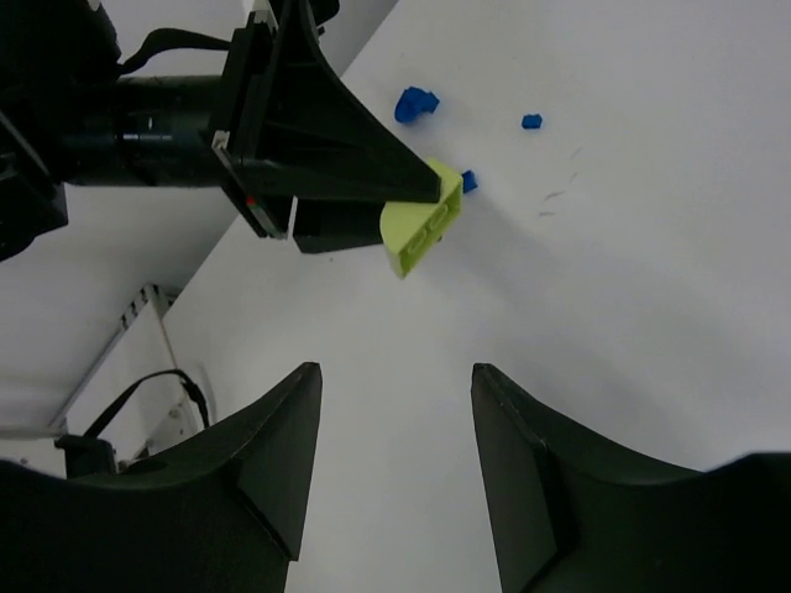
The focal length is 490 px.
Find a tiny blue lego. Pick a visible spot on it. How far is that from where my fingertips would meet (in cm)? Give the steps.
Where the fingertips would meet: pixel (395, 373), depth ≈ 14.9 cm
Tiny blue lego: pixel (415, 101), depth ≈ 50.5 cm
Ahead = object depth − fingertip depth = 50.5 − 14.9 = 35.6 cm
Right of the fingertips ≈ 1.5 cm
Down from the fingertips ≈ -23.1 cm
Straight-line distance = √(ahead² + right² + down²) = √(35.6² + 1.5² + (-23.1)²) = 42.5 cm
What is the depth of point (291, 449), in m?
0.106
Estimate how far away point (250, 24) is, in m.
0.231
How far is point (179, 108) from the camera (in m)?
0.230
